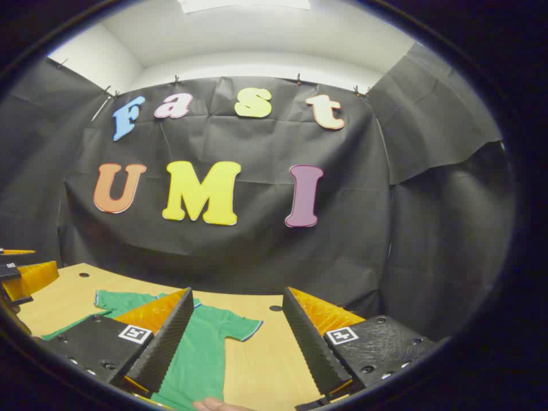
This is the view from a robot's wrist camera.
the spot at pixel <253, 300> distance from viewpoint	65.9 centimeters
point-to-point distance the spot at pixel <185, 254>–the spot at pixel <248, 89>	103.9 centimeters
est. distance the spot at pixel <181, 273> to the spot at pixel <131, 272>	27.6 centimeters
closest to lens, the spot at pixel <360, 114> or the spot at pixel <185, 254>	the spot at pixel <185, 254>
sensor-to-spot at pixel <181, 273> distance	68.6 centimeters
range delta the spot at pixel <248, 89> minus the spot at pixel <131, 272>	21.3 centimeters
the spot at pixel <201, 289> observed depth	70.6 centimeters
